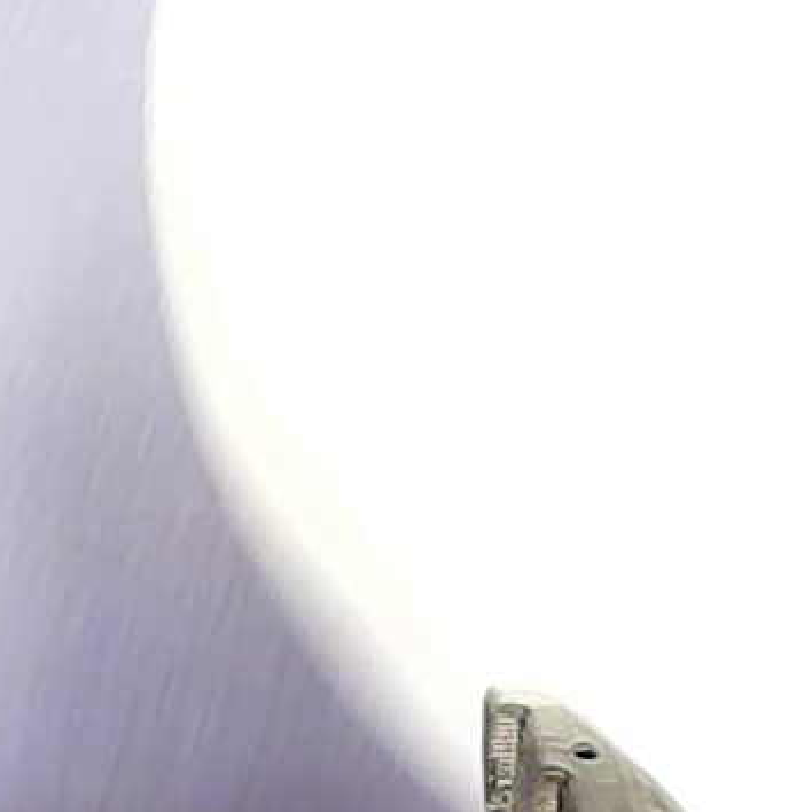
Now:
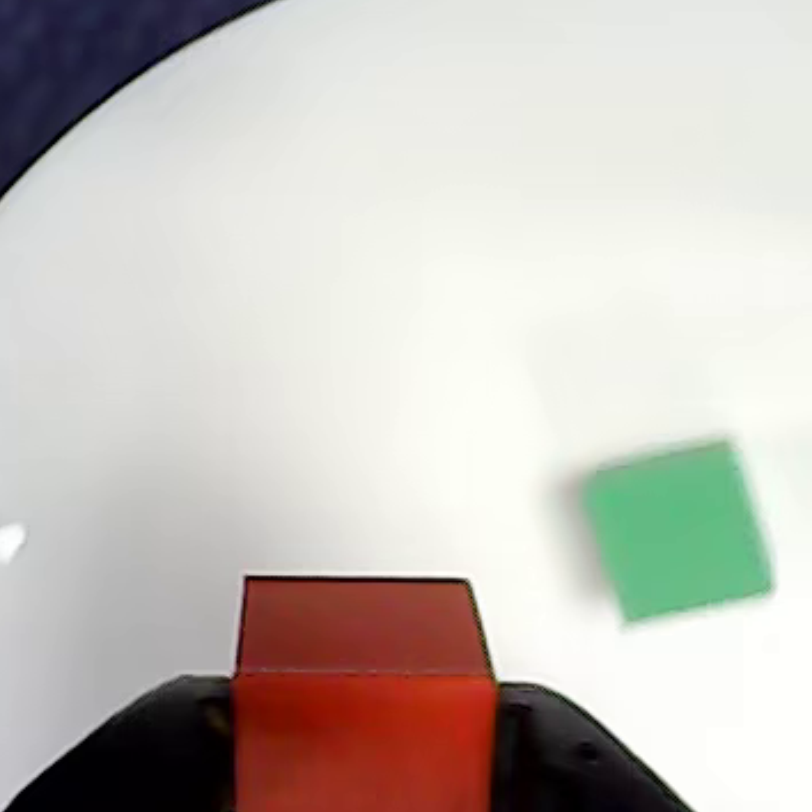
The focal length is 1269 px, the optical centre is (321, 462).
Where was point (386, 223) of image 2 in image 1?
out of view
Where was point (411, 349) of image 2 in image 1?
out of view
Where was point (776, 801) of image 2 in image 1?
out of view
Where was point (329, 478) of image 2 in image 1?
out of view
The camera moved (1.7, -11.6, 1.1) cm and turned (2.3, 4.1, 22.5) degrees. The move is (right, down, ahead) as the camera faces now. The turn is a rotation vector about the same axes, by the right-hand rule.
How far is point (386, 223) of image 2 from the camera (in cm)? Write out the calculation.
Same point in image 1: out of view, so can't triangulate
Depth: about 17.9 cm
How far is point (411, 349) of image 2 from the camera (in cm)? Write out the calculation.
Same point in image 1: out of view, so can't triangulate
Depth: about 18.7 cm
